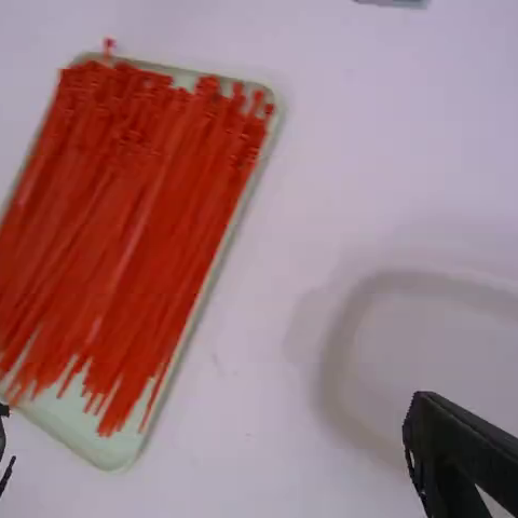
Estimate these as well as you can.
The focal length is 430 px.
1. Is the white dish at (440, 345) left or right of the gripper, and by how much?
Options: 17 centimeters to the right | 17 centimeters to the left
17 centimeters to the right
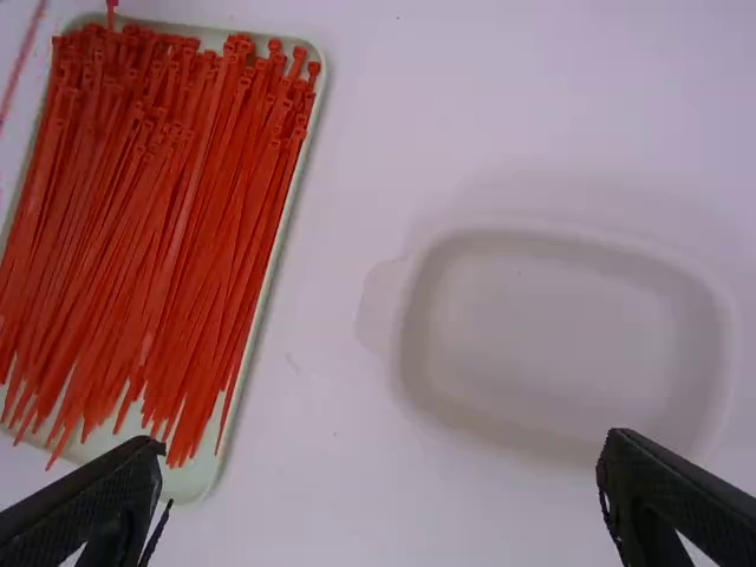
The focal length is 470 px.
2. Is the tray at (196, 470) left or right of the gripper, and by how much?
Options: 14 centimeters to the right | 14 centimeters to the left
14 centimeters to the left
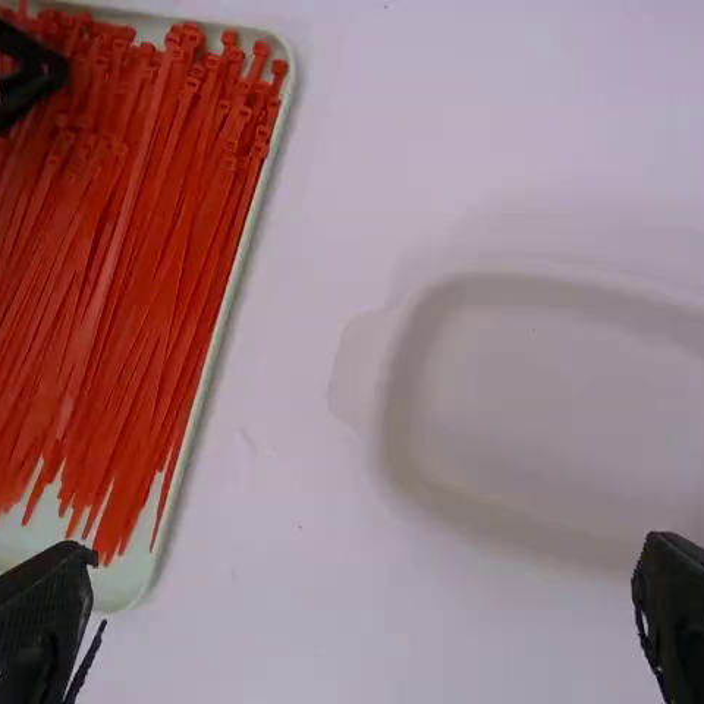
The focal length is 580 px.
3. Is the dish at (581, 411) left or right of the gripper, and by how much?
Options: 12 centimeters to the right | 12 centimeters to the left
12 centimeters to the right
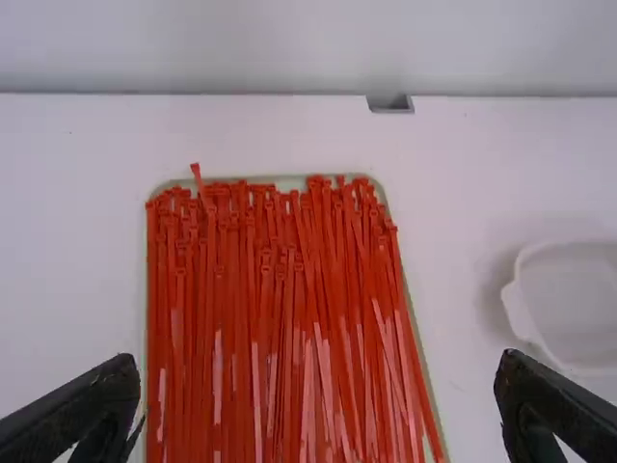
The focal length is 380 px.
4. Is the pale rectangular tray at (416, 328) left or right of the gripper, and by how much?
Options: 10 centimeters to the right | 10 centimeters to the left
10 centimeters to the right
